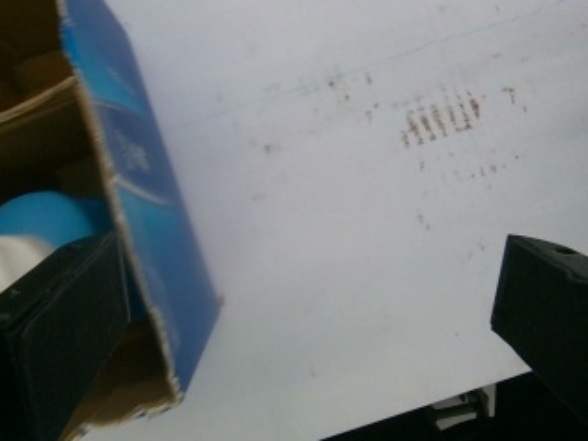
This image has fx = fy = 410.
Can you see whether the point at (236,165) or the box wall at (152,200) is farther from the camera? point at (236,165)
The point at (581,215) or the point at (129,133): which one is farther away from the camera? point at (581,215)
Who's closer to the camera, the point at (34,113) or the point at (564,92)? point at (34,113)
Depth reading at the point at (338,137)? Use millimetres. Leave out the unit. 347
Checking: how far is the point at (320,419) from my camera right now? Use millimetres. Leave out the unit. 360
